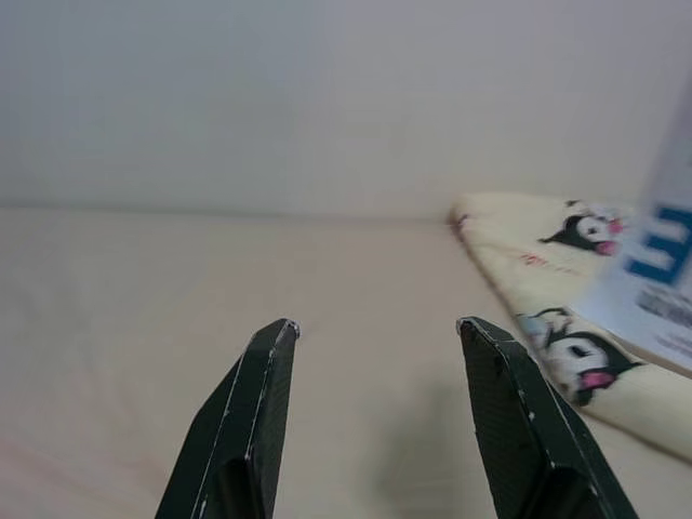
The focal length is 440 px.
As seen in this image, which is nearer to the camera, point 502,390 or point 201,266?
point 502,390

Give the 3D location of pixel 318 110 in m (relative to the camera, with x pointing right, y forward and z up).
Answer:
(-0.056, 0.850, 0.287)

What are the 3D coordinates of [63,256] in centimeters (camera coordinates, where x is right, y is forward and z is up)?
(-50.1, 78.0, 0.6)

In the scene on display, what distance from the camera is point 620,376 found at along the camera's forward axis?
1.862ft

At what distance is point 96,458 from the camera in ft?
1.544

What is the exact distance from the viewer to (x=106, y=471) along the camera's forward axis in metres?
0.460

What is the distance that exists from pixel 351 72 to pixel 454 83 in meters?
0.203

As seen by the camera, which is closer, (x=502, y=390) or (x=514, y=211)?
(x=502, y=390)

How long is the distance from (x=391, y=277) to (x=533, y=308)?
24.9 centimetres

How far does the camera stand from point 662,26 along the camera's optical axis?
85.3 cm

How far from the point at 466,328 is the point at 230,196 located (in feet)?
2.839

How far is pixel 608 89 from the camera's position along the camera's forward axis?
2.944 feet

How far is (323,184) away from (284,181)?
0.265 ft

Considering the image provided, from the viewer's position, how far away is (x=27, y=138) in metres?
0.818

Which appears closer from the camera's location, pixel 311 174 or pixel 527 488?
pixel 527 488

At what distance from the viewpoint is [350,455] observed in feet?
1.653

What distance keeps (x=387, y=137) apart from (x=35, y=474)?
2.476 feet

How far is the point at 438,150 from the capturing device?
924 millimetres

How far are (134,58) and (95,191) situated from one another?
0.269m

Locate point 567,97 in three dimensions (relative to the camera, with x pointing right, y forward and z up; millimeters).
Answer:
(449, 898, 332)

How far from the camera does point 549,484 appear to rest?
0.223 feet
